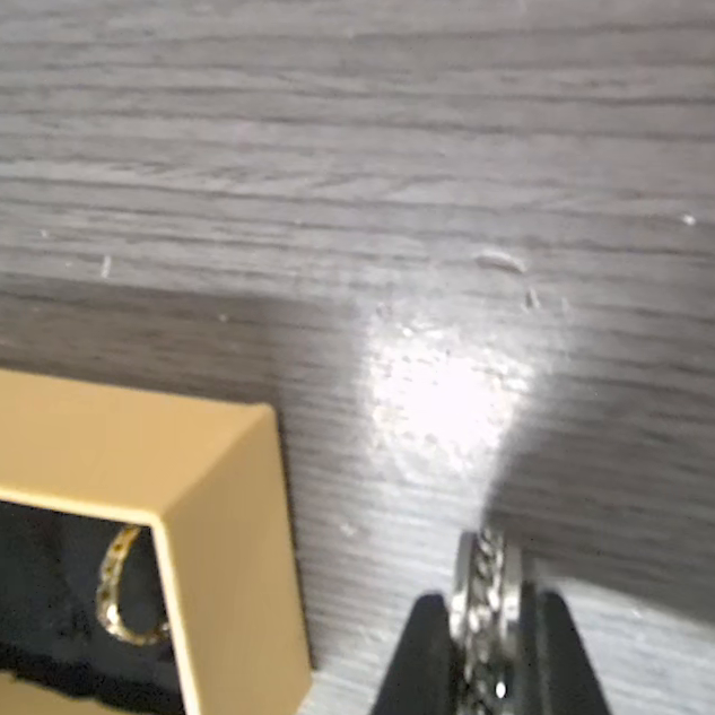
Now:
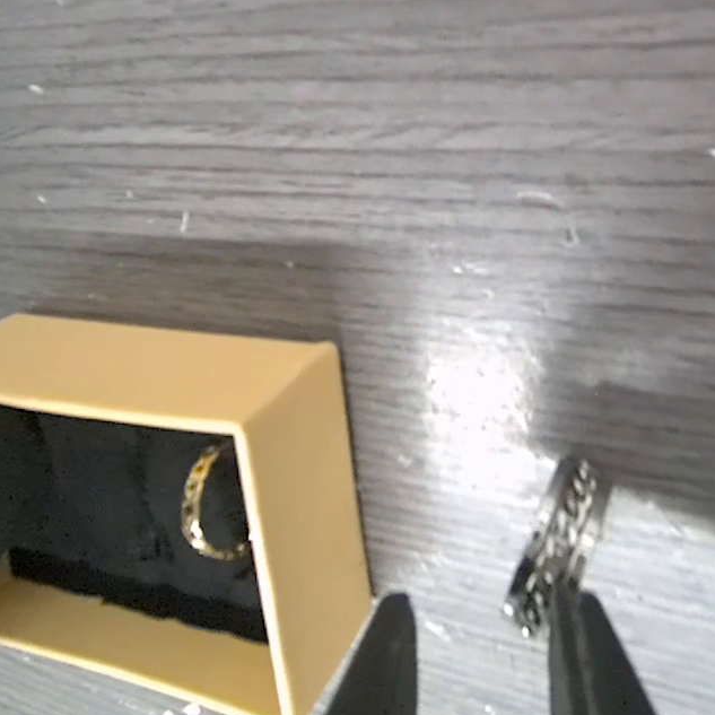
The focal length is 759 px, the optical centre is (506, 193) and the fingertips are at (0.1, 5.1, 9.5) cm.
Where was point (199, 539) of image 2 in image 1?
[116, 624]
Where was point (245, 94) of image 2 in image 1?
[174, 131]
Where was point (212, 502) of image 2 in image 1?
[133, 581]
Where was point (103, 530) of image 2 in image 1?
[13, 602]
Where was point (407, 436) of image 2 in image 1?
[351, 504]
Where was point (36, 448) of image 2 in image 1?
out of view
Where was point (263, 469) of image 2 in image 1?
[183, 560]
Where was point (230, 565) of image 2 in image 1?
[153, 648]
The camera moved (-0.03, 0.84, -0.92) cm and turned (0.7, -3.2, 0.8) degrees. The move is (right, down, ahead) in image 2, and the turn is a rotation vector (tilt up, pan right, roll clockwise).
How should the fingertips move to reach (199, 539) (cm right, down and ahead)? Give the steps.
Match in image 1: (116, 624)
Lens distortion: small
Without the rotation = (116, 624) rotated by (-0.7, 3.2, -0.8) degrees = (172, 630)
Parallax in y = 630 − 539 = 91 px
Pixels from centre = 630 − 193 = 437 px
Depth = (focal length × move down − pixels from centre × move ahead) ÷ parallax = (759 × 0.84 − 437 × (-0.92)) ÷ 91 = (637.56 − (-402.04)) ÷ 91 = 1039.6 ÷ 91 = 11.4 cm
Right of the camera ≈ -4.6 cm
Down from the camera ≈ 4.8 cm
From the fingertips = (right, down, depth) − fingertips = (-4.6, 4.8, 11.4) − (0.1, 5.1, 9.5) = (-4.7, -0.3, 1.9) cm
Between the fingers? no
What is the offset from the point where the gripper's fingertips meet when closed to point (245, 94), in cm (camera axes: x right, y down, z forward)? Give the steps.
Match in image 1: (174, 131)
Lens distortion: small
Without the rotation = (174, 131) rotated by (-0.7, 3.2, -0.8) degrees = (223, 146)
Parallax in y = 146 − 94 = 52 px
Pixels from centre = 146 − 193 = -47 px
Depth = (focal length × move down − pixels from centre × move ahead) ÷ parallax = (759 × 0.84 − (-47) × (-0.92)) ÷ 52 = (637.56 − 43.24) ÷ 52 = 594.32 ÷ 52 = 11.4 cm
Right of the camera = (x − centre x) × depth ÷ focal length = (245 − 506) × 11.4 ÷ 759 = -3.9 cm
Down from the camera = (y − centre y) × depth ÷ focal length = (94 − 193) × 11.4 ÷ 759 = -1.5 cm
From the fingertips = (right, down, depth) − fingertips = (-3.9, -1.5, 11.4) − (0.1, 5.1, 9.5) = (-4.0, -6.6, 1.9) cm
Between the fingers? no
